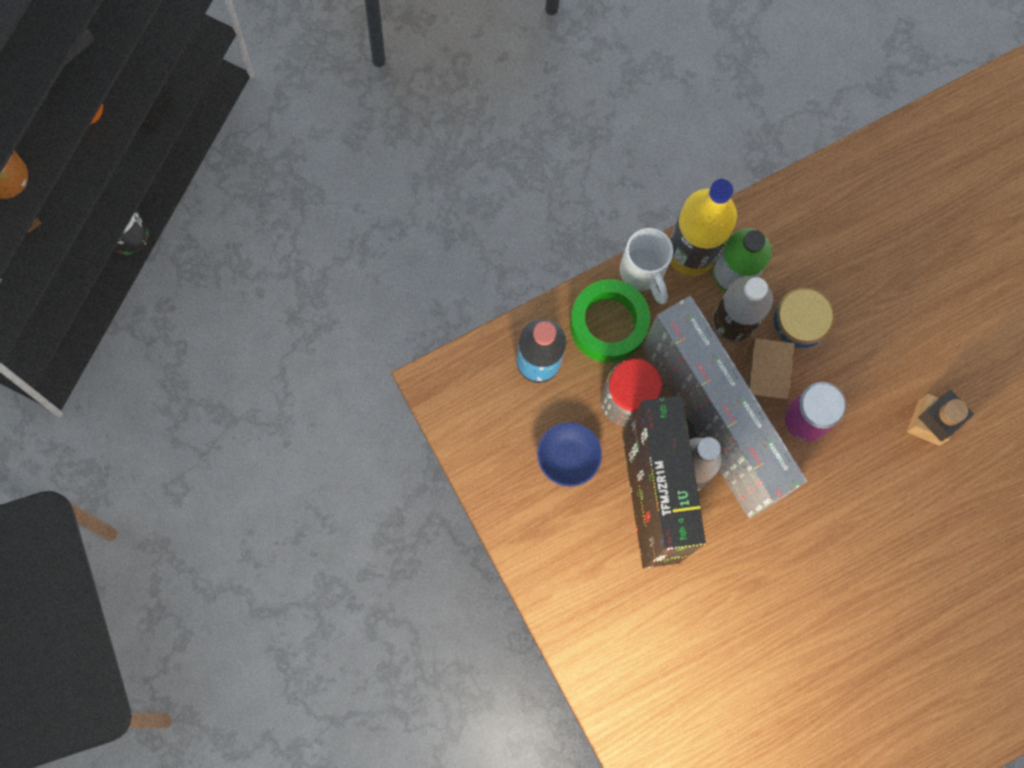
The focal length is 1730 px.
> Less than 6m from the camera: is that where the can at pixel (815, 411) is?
Yep.
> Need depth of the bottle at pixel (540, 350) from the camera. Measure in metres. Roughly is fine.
Approximately 2.4m.
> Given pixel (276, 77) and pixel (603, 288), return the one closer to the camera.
Pixel (603, 288).
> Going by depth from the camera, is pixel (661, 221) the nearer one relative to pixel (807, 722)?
Nope.
